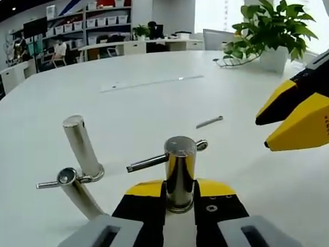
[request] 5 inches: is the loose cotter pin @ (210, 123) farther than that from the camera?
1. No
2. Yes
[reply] 2
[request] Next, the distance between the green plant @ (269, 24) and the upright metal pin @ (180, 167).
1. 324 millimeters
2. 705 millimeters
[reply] 2
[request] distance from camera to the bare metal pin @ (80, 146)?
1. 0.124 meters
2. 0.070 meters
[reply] 1
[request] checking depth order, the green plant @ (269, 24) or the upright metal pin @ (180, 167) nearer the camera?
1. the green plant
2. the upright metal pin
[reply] 2
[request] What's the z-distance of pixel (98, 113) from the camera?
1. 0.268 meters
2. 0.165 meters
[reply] 1
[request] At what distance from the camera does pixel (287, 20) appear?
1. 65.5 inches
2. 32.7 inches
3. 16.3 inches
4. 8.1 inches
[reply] 3
